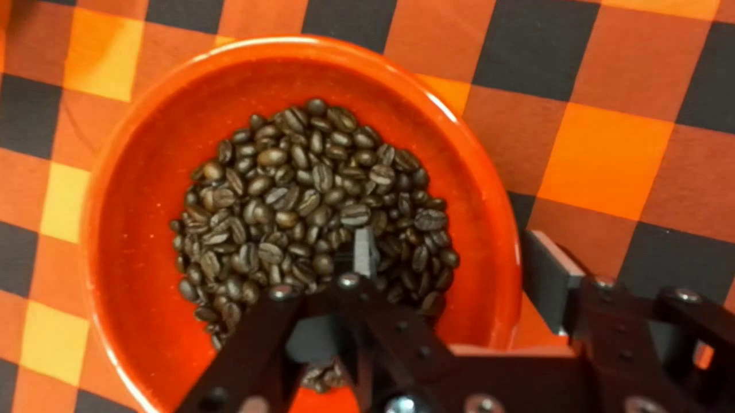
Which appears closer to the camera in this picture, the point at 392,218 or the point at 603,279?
the point at 603,279

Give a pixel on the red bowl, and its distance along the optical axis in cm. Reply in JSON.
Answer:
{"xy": [134, 246], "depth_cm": 18.2}

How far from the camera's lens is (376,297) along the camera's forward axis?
11.5 cm

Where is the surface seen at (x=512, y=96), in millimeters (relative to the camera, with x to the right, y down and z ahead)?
(62, -48, 181)

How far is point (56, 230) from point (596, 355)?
0.267m

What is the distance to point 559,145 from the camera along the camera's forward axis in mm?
179

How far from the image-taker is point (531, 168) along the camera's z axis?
183 mm

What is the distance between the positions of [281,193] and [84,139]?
0.130m

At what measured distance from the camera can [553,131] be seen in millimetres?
179

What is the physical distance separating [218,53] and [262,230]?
0.071 metres

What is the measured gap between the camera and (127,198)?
174 mm

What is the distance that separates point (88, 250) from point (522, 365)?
16.1cm

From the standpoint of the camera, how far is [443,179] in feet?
0.545

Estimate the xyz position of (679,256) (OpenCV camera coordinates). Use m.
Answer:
(0.129, 0.020, 0.175)

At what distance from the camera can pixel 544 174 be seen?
182mm

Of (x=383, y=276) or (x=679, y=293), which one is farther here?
(x=383, y=276)

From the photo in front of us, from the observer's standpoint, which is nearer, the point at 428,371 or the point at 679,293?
the point at 428,371

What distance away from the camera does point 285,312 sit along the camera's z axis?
0.106 m

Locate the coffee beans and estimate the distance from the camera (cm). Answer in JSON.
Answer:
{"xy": [287, 201], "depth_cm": 17.5}
